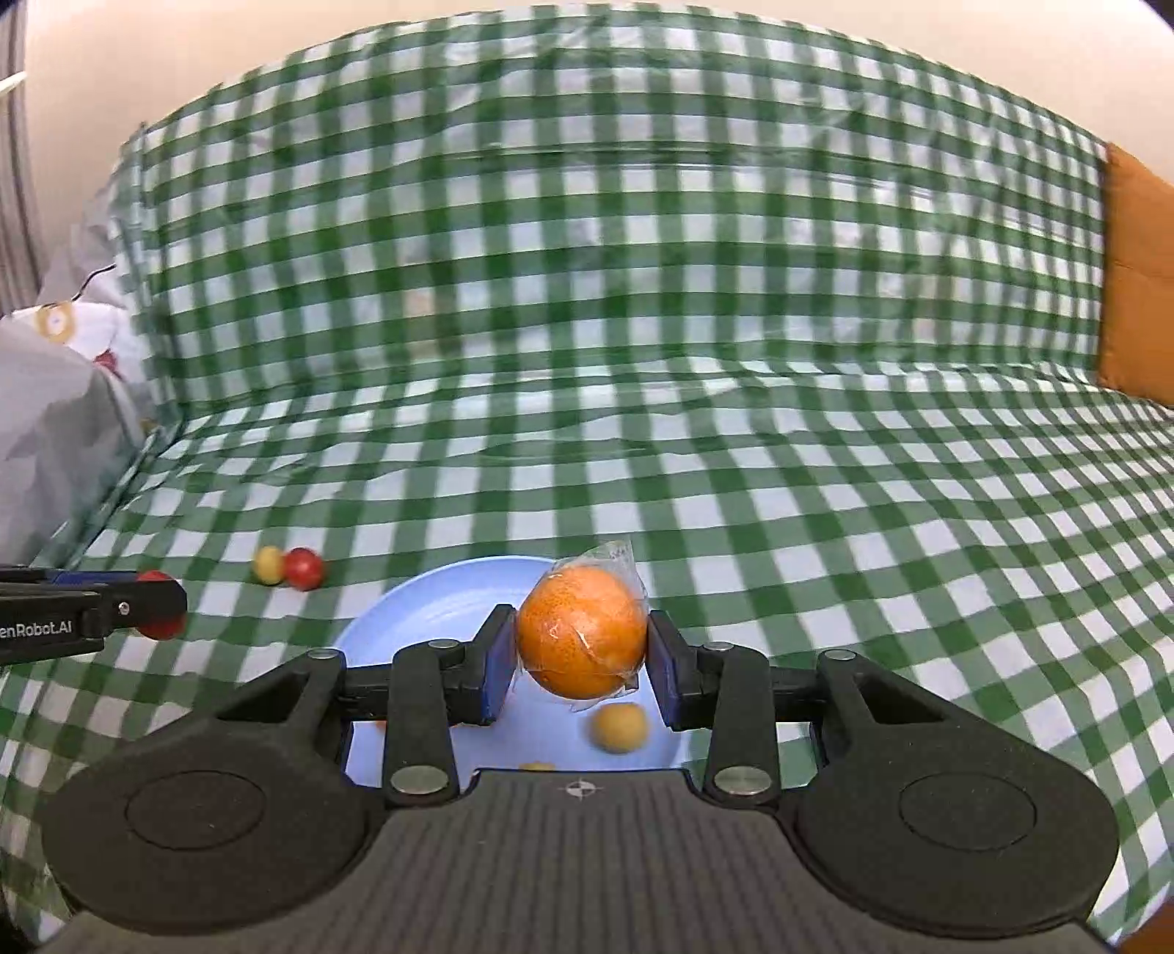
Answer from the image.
(1) Tell me the width of the orange-yellow fruit near (580, 624) in the real world.
Solution: roughly 31 mm
(2) The checked cloth near (752, 299) and the pale blue plate near (450, 601): which of them is farther from the lens?
Solution: The checked cloth, by depth.
(3) Measure the straight-line distance from the checked cloth near (752, 299) to the small yellow fruit near (617, 726).
Solution: That's roughly 498 mm.
(4) What distance separates the orange-yellow fruit near (580, 624) from the pale blue plate near (450, 601)?
Solution: They're about 229 mm apart.
(5) I need to know which of the orange-yellow fruit near (580, 624) and the small yellow fruit near (617, 726) is farther from the camera.
Solution: Looks like the small yellow fruit.
